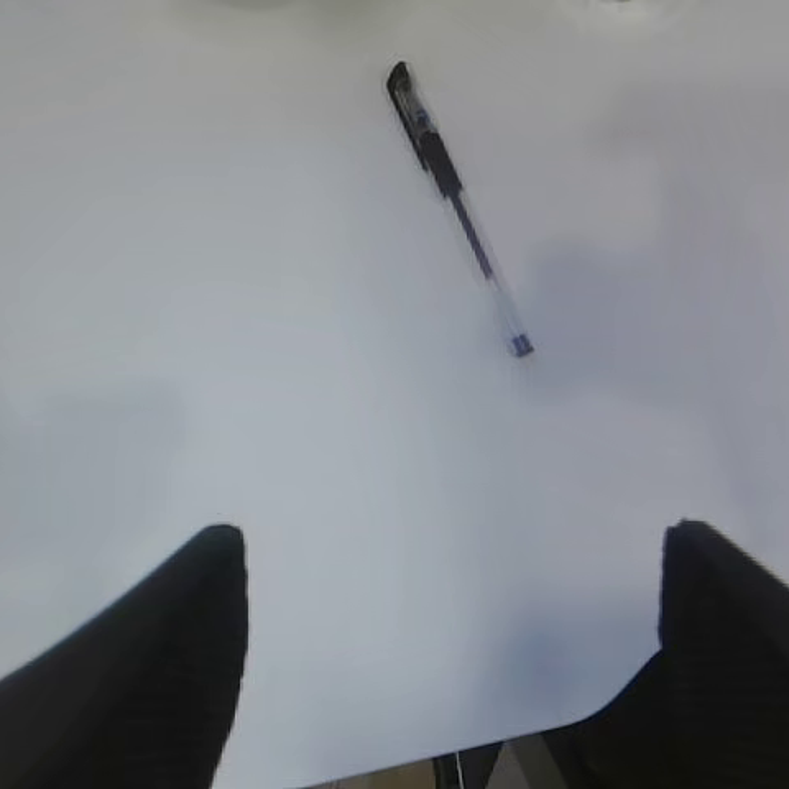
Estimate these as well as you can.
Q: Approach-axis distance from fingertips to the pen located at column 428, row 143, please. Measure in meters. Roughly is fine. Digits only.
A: 0.29
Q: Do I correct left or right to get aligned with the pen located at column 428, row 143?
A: left
